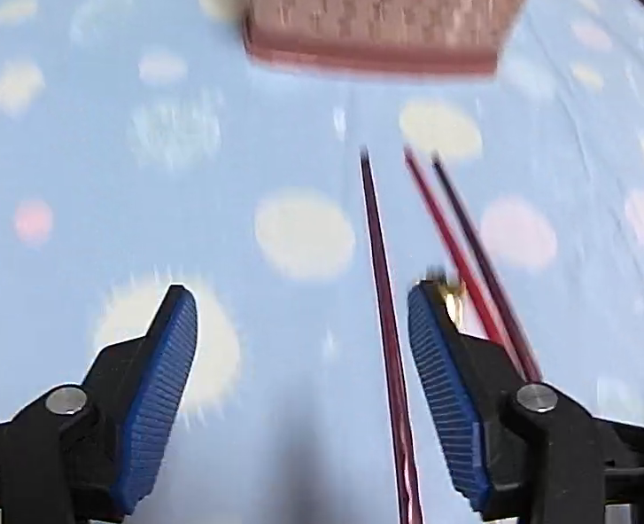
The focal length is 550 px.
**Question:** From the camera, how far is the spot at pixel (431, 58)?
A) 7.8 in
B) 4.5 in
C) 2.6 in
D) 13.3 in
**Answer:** D

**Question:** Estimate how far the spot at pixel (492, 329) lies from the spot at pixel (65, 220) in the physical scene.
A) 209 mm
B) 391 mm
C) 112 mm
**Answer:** A

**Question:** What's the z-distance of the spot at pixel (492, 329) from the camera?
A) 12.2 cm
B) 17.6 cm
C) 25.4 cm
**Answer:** C

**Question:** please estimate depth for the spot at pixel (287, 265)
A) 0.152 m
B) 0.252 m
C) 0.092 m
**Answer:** B

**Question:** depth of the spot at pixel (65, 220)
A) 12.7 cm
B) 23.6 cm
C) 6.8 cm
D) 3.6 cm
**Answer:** B

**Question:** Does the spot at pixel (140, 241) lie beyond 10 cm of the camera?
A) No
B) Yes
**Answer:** B

